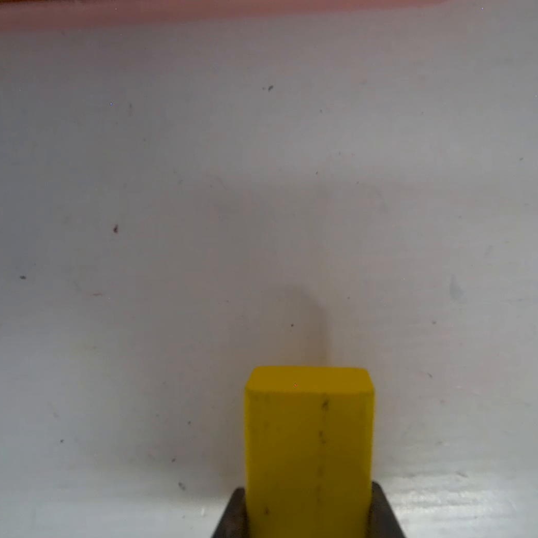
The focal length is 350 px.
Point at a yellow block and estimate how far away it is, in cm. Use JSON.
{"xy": [309, 408], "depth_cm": 7.8}
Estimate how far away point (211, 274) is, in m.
0.10
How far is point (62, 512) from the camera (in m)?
0.11
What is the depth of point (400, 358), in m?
0.10
